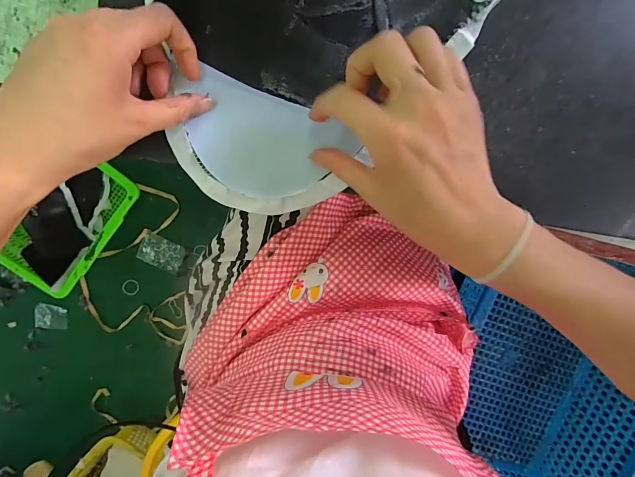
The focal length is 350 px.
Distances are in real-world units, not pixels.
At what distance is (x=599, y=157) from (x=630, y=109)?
1.69 inches

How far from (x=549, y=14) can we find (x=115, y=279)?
1110 millimetres

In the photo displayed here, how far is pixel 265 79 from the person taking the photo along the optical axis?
10.25 inches

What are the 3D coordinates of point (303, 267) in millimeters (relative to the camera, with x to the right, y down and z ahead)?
(-16, 32, 393)

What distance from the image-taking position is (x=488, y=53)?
0.271 meters

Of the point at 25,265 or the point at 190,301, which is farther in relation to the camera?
the point at 25,265

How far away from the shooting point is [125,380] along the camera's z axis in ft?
3.494

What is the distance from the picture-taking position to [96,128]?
0.646 ft

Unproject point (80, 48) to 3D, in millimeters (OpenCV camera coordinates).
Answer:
(-126, -100, 186)

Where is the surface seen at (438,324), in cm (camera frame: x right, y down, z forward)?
(15.2, 10.7, 44.0)

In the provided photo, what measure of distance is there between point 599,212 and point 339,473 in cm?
29.2

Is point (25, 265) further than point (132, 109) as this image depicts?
Yes

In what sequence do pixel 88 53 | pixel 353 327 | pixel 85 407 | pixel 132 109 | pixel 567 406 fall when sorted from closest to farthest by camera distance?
pixel 88 53
pixel 132 109
pixel 353 327
pixel 567 406
pixel 85 407

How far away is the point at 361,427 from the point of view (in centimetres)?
21.0

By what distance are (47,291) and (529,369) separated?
109.4 centimetres

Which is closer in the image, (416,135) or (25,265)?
(416,135)

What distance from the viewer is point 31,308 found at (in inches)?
41.16

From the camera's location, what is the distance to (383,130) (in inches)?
7.70

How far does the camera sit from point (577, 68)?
10.74 inches

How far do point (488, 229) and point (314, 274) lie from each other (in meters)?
0.208

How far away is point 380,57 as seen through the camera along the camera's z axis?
19.7 centimetres

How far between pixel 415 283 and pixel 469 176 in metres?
0.207

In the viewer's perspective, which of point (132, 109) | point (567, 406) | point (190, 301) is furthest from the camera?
point (567, 406)
